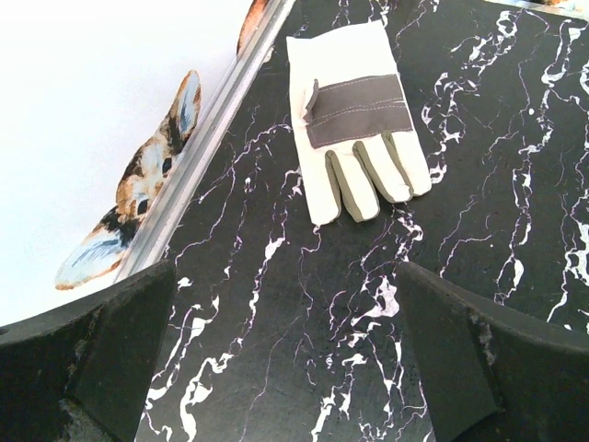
Operator: Could a small rightward step, from the camera's view, help line the gripper up with the glove?
Robot: yes
Operator: In the camera's view, shifting the gripper which way, left or right, would widen the sideways gap to the glove?
Robot: left
